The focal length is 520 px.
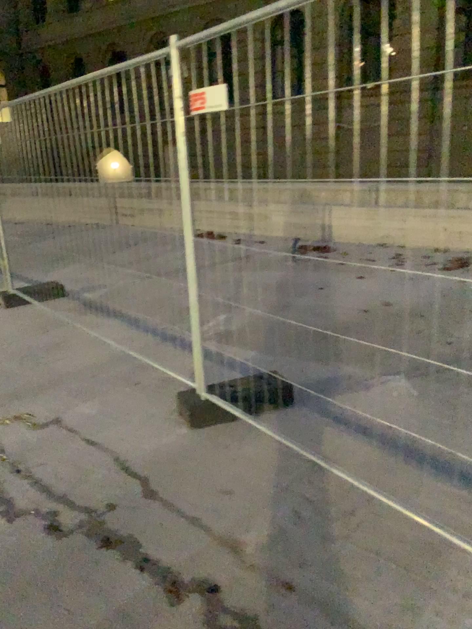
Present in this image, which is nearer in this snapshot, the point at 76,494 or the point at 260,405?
the point at 76,494

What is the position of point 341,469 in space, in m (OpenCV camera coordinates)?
(0.49, 0.75, 2.40)

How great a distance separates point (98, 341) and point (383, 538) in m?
2.92

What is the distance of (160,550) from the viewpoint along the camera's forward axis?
2.00m

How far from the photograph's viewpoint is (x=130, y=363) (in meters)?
3.79

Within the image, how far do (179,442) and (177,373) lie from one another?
32.6 inches

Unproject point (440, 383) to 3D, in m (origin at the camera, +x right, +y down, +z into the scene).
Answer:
(1.28, 0.47, 3.23)

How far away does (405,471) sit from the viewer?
7.73 ft

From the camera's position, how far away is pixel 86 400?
3.28 meters

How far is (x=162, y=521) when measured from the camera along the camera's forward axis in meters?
2.16

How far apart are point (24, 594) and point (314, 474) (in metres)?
1.27

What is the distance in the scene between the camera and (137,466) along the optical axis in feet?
8.38

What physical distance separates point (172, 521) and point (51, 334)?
281cm

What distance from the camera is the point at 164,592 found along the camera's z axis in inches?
70.6

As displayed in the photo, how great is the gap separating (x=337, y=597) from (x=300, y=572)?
0.16 m

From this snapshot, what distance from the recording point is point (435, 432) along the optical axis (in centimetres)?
269

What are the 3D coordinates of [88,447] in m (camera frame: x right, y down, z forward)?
(-0.78, 0.74, 2.74)

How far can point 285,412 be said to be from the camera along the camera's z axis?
2539 mm

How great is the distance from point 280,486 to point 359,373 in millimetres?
1325
